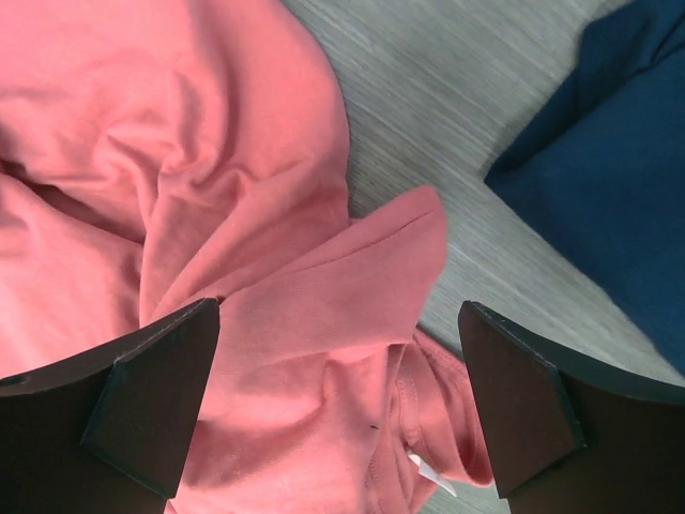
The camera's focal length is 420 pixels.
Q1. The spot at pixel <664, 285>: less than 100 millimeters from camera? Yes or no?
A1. No.

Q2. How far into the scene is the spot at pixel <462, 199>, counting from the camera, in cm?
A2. 22.4 centimeters.

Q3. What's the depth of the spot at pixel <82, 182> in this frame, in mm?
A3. 211 millimeters.

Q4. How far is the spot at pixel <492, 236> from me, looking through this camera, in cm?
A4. 23.0 centimeters.

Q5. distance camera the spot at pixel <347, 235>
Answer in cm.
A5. 17.9 centimeters.

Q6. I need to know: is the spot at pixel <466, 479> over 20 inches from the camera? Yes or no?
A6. No.

